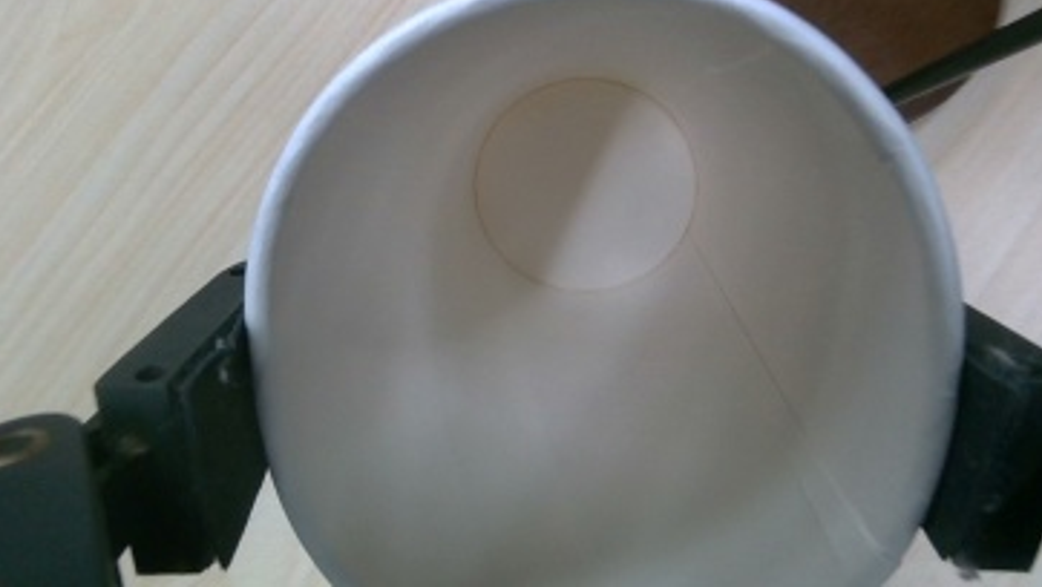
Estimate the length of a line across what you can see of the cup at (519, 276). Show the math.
Physical span ≈ 7.7 cm
Opposite edges: (248, 276), (957, 276)
Apparent span = 957 - 248 = 709 px
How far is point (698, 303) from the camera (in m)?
0.124
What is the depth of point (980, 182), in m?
0.201
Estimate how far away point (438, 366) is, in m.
0.113
